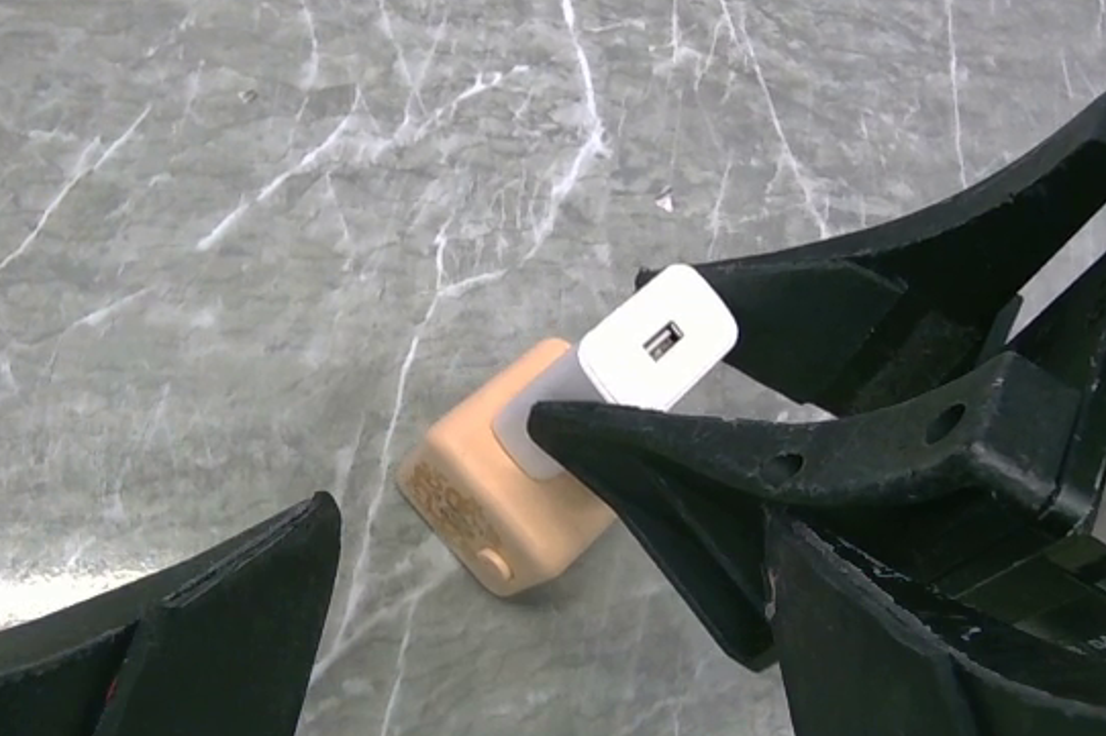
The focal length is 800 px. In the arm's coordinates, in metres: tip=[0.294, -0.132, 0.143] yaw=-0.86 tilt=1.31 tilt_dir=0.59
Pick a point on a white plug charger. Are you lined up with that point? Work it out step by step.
White plug charger: pixel (672, 331)
Where the gripper would land if lowered straight down: (393, 621)
Gap right in the picture: about 0.036 m
Gap up in the picture: about 0.056 m
Picture right, in the arm's axes = (cos(yaw), sin(yaw)) = (cos(-0.86), sin(-0.86)) = (0.652, -0.758)
Picture up, in the arm's axes = (-sin(yaw), cos(yaw)) = (0.758, 0.652)
Move = gap right * picture right + gap up * picture up = 0.036 * (0.652, -0.758) + 0.056 * (0.758, 0.652) = (0.066, 0.009) m
Target = tip + move = (0.294, -0.132) + (0.066, 0.009) = (0.360, -0.123) m
Length of the move = sqrt(0.066^2 + 0.009^2) = 0.067 m
Lined up (within 0.02 m)? 0.067 >= 0.02, so no
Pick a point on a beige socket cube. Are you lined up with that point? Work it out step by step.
Beige socket cube: pixel (517, 529)
Where the gripper would land if lowered straight down: (393, 621)
Gap right in the picture: about 0.021 m
Gap up in the picture: about 0.020 m
Picture right, in the arm's axes = (cos(yaw), sin(yaw)) = (cos(-0.86), sin(-0.86)) = (0.652, -0.758)
Picture up, in the arm's axes = (-sin(yaw), cos(yaw)) = (0.758, 0.652)
Move = gap right * picture right + gap up * picture up = 0.021 * (0.652, -0.758) + 0.020 * (0.758, 0.652) = (0.029, -0.003) m
Target = tip + move = (0.294, -0.132) + (0.029, -0.003) = (0.323, -0.135) m
Length of the move = sqrt(0.029^2 + (-0.003)^2) = 0.029 m
Lined up (within 0.02 m)? 0.029 >= 0.02, so no
